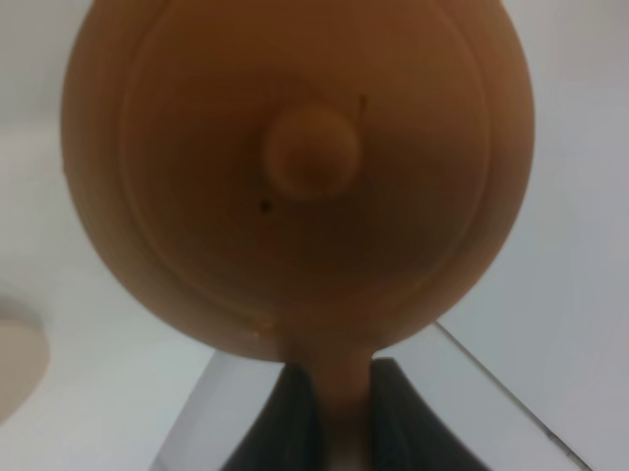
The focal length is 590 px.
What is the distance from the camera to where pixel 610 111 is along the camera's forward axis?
0.30 m

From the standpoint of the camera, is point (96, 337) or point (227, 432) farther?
point (227, 432)

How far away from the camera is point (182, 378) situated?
0.46 metres

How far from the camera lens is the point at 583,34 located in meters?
0.29

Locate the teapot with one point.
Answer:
(300, 177)

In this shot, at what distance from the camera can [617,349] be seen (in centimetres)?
30.9

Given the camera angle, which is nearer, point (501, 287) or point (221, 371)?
point (501, 287)

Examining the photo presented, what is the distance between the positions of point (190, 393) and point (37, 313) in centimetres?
27.5

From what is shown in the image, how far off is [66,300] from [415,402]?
0.20 m

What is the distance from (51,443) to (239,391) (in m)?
0.17

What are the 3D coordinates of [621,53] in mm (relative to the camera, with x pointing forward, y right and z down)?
(287, 149, -89)

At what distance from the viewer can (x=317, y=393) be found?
0.10 metres

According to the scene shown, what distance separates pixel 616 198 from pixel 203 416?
1.209 feet

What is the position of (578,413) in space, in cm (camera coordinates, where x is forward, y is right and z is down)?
(32.5, 14.4, 9.5)

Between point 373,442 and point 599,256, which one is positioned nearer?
point 373,442

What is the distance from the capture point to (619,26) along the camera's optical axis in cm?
28.3

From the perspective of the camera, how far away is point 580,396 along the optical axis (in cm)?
32.2

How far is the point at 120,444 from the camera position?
1.480 feet
